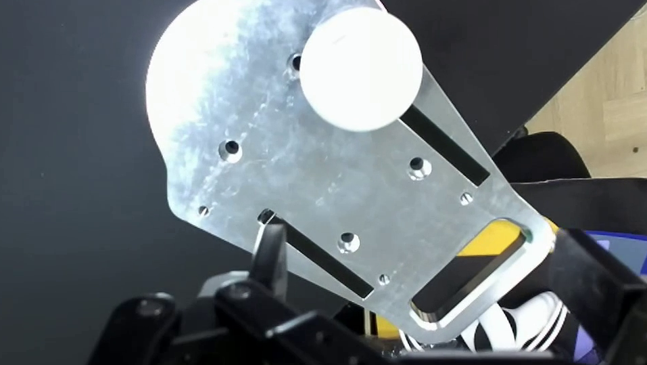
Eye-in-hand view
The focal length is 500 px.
Query: What's the depth of the surface at (577, 29) in this frame, in millimeters?
Result: roughly 308 millimetres
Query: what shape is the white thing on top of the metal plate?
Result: round, like a disc
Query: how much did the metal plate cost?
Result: the photo doesn't show what it cost, so i can't tell.
Query: Depth to the surface at (527, 328), please. Measure in millimeters.
Result: roughly 597 millimetres
Query: delta depth the surface at (137, 293) vs the round white cap at (361, 68), in millimeters?
Result: roughly 175 millimetres
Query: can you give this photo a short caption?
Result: shiny metal plate with holes and slots
Query: Distance from camera to the surface at (79, 311): does it exceed 200 millimetres?
Result: yes
